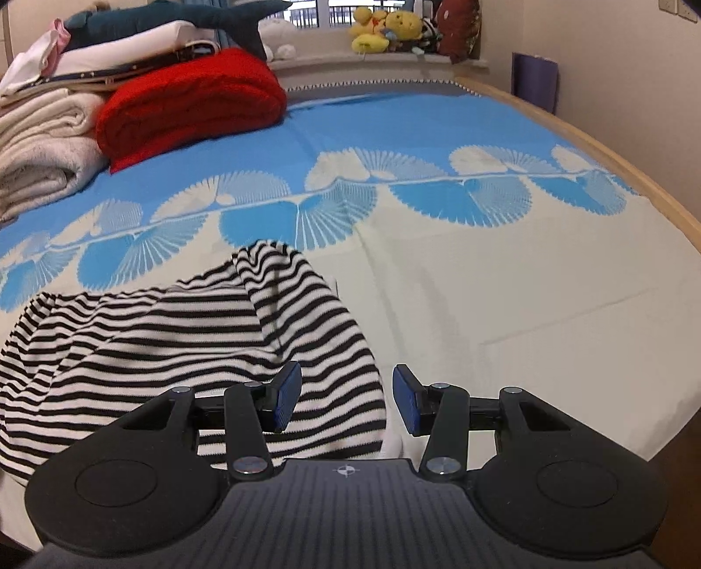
Along the camera's viewing axis, the folded red blanket at (192, 100) is 68.9 centimeters out.
Looking through the camera, point (504, 341) is about 30.6 centimeters away.
The camera's distance to point (524, 216) comes out to 46.0 centimeters.
Out of point (79, 171) and point (118, 224), the one further from the camera is point (79, 171).
The real-world distance between point (524, 216) and the folded red blanket at (192, 100) is approximately 82.7 centimeters.
The distance from the camera to point (258, 164) is 64.0 centimeters.
Straight-line distance, point (118, 224) to point (385, 489): 68.7 centimeters.
